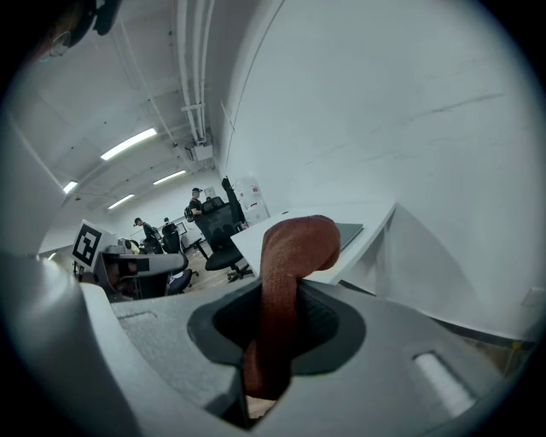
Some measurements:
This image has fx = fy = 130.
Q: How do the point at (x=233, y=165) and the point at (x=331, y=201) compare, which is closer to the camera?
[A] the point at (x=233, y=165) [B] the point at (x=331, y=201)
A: B
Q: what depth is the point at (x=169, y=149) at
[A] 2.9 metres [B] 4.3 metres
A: A
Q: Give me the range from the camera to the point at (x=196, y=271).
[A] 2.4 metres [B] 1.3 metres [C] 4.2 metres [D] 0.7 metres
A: A
